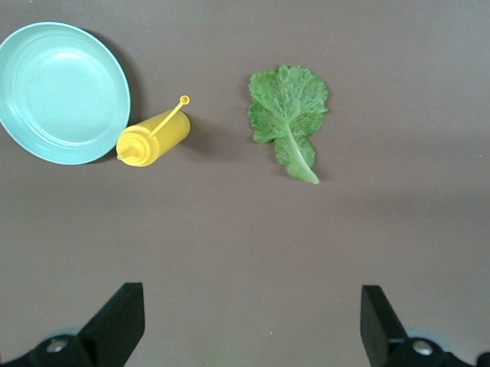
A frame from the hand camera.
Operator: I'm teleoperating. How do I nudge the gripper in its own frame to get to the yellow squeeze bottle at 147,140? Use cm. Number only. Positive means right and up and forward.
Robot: -13.2, 5.2, 24.8
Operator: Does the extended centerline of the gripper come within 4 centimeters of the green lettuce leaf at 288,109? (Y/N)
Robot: N.
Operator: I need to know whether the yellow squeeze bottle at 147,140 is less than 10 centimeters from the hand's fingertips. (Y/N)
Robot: N.
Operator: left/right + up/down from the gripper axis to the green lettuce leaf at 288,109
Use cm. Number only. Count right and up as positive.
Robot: 2.5, 8.6
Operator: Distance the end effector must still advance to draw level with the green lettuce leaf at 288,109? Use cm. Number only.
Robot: 36.5
